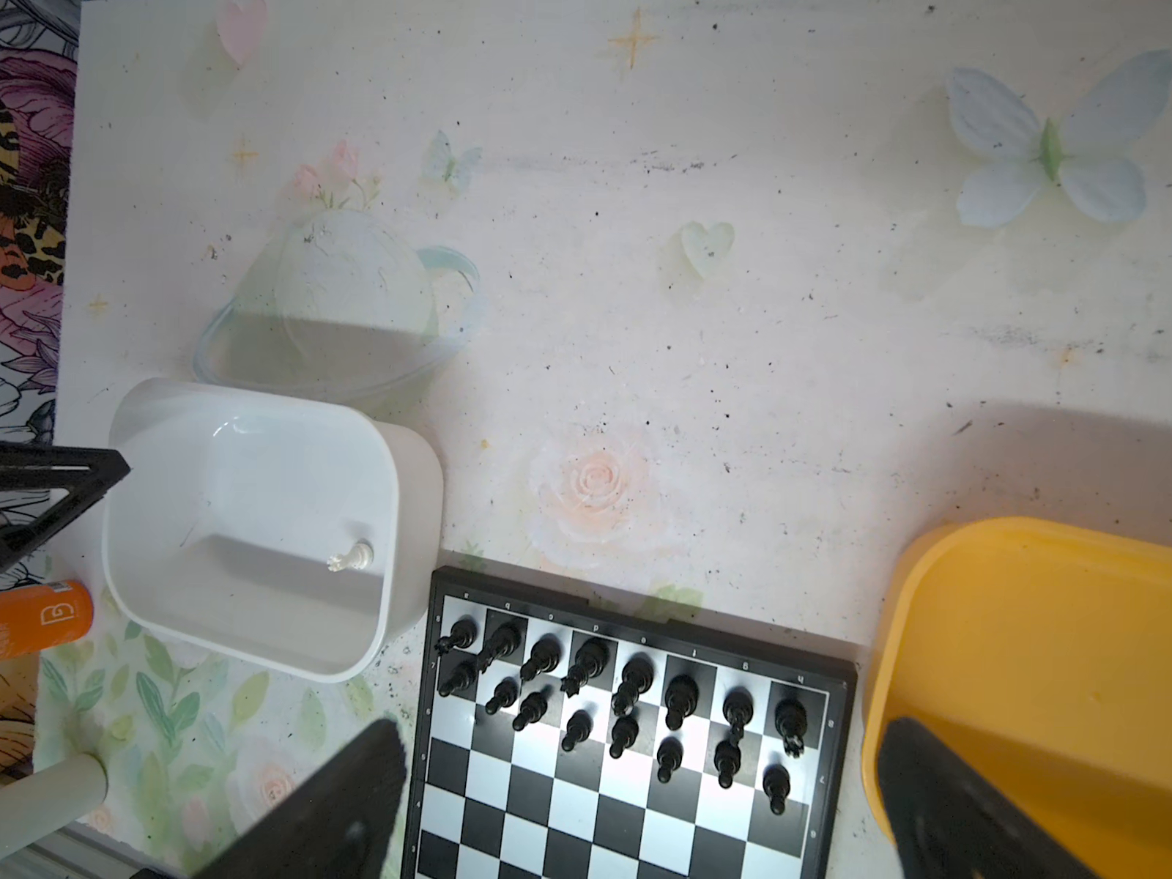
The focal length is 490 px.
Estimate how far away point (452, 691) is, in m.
0.324
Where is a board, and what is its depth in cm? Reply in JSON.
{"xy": [516, 807], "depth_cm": 33.4}
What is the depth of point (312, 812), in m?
0.070
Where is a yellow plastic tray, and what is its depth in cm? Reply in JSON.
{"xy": [1136, 679], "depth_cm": 25.9}
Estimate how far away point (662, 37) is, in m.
0.315
